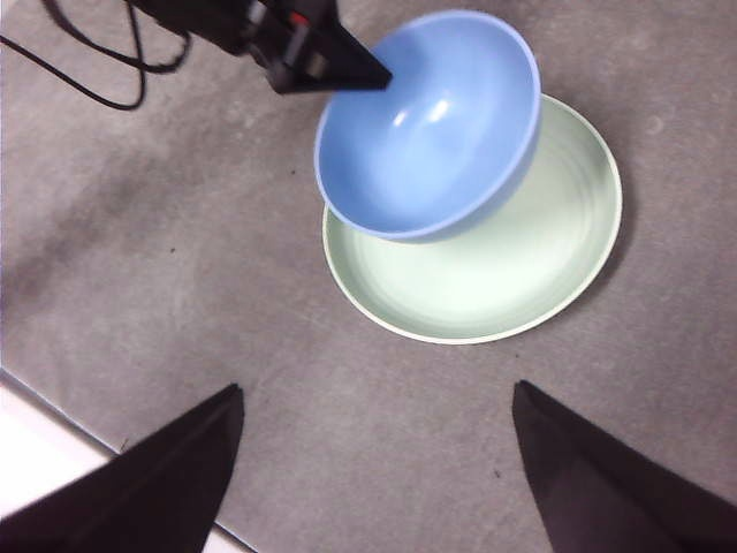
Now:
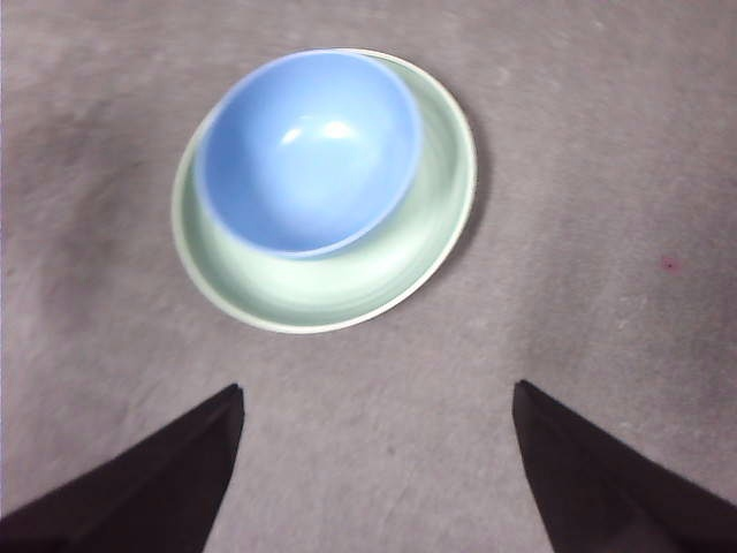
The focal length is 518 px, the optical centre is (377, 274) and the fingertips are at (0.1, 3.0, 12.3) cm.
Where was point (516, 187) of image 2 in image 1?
[661, 236]
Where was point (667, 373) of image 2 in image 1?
out of view
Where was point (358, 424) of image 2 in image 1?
[468, 441]
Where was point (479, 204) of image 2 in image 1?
[618, 249]
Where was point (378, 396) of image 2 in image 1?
[490, 419]
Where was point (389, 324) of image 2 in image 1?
[510, 351]
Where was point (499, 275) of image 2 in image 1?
[632, 321]
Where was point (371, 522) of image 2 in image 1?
[469, 537]
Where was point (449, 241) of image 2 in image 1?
[586, 278]
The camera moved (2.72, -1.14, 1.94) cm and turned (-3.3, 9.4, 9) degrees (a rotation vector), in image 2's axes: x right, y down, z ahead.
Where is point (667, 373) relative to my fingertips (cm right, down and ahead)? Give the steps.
Same point in image 1: out of view, so can't triangulate
Depth by eye ≈ 28.6 cm
Right of the camera = (x - centre x) × depth / focal length = (667 - 377) × 28.6 / 518 = 16.0 cm
Down from the camera = (y - centre y) × depth / focal length = (373 - 274) × 28.6 / 518 = 5.5 cm
Offset = (right, down, depth) - fingertips = (16.0, 5.5, 28.6) - (0.1, 3.0, 12.3) = (15.9, 2.5, 16.3) cm
Between the fingers? no
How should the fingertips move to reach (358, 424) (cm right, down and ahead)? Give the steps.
Same point in image 1: (468, 441)
Lens distortion: small
Without the rotation = (468, 441) rotated by (3.3, -9.4, -9) degrees = (403, 397)
Parallax in x = 403 - 358 = 45 px
Pixels from centre = 403 - 377 = 26 px
Depth = (focal length × move right - pixels from centre × move ahead) / parallax = (518 × 2.72 - 26 × 1.94) / 45 = (1408.96 - 50.44) / 45 = 1358.52 / 45 = 30.2 cm
Right of the camera = (x - centre x) × depth / focal length = (358 - 377) × 30.2 / 518 = -1.1 cm
Down from the camera = (y - centre y) × depth / focal length = (424 - 274) × 30.2 / 518 = 8.7 cm
Offset = (right, down, depth) - fingertips = (-1.1, 8.7, 30.2) - (0.1, 3.0, 12.3) = (-1.2, 5.7, 17.9) cm
Between the fingers? no
